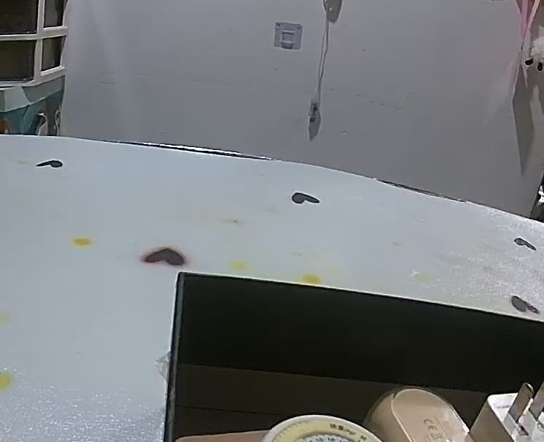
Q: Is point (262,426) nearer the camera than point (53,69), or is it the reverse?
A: Between point (262,426) and point (53,69), the one that comes first in depth is point (262,426).
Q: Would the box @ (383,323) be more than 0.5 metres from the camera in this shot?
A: No
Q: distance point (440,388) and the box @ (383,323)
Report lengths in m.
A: distance from point (440,388) to the box @ (383,323) is roughly 0.05 metres
